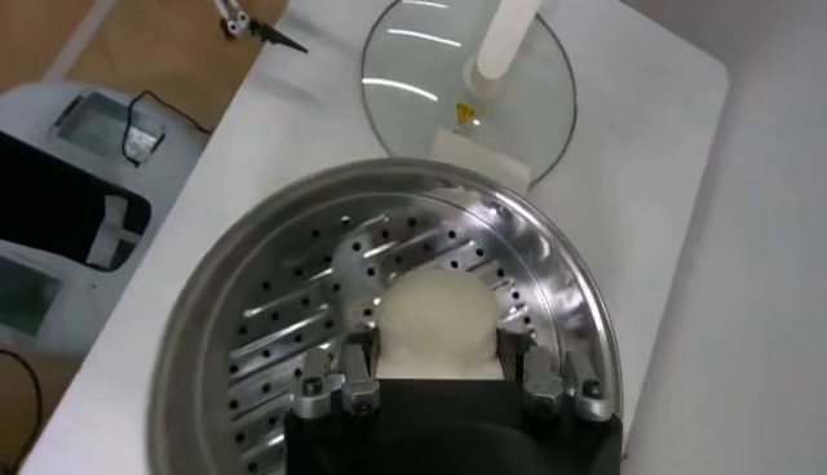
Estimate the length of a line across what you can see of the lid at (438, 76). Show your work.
Real size ~ 28.7 cm
Edges: (363, 62), (574, 103)
Apparent size = sqrt((574 - 363)**2 + (103 - 62)**2) = 215 px
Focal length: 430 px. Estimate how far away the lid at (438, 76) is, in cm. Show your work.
Distance = focal length * real size / apparent size = 430 * 28.7 / 215 = 57.4 cm
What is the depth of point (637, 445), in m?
0.514
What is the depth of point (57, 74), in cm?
114.9
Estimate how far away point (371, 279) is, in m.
0.337
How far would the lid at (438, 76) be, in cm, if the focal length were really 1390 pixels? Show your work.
Distance = focal length * real size / apparent size = 1390 * 28.7 / 215 = 185.5 cm
